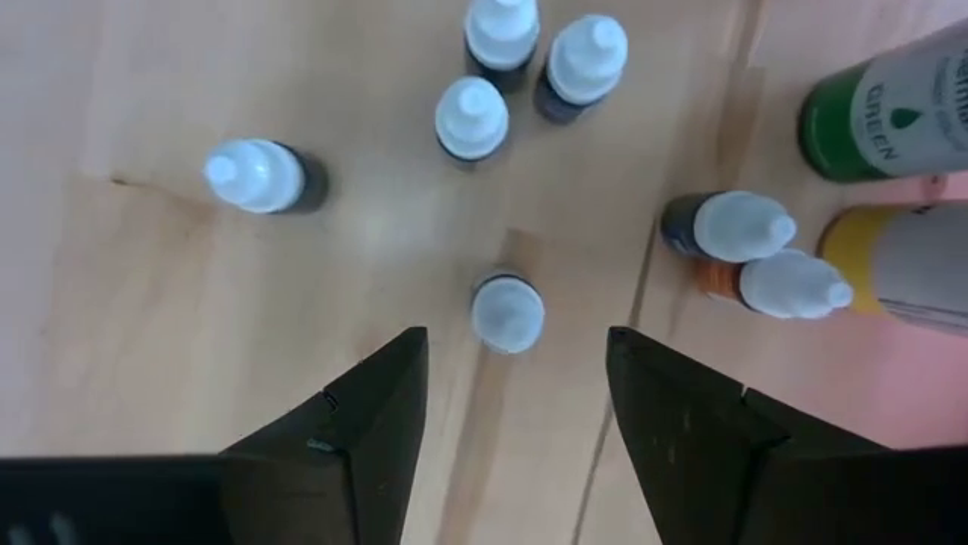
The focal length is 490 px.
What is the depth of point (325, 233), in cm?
15.1
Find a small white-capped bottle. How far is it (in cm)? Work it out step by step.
Position in the image: (266, 179)
Opposite edges: (265, 140), (265, 212)
Span in pixels = 212 − 140 = 72 px
Actual span ≈ 1.7 cm
Depth = focal length × actual span / span in pixels = 490 × 1.7 / 72 = 11.6 cm
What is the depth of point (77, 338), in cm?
15.2
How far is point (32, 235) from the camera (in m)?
0.15
